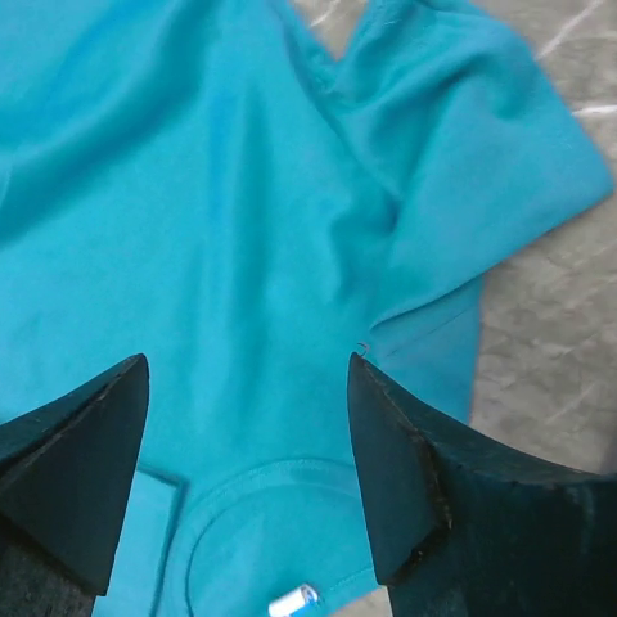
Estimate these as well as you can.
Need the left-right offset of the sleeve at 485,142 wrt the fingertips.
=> right: 10.0 cm
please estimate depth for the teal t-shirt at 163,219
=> 26.7 cm
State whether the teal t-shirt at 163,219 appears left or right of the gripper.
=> left
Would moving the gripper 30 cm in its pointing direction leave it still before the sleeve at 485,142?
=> no
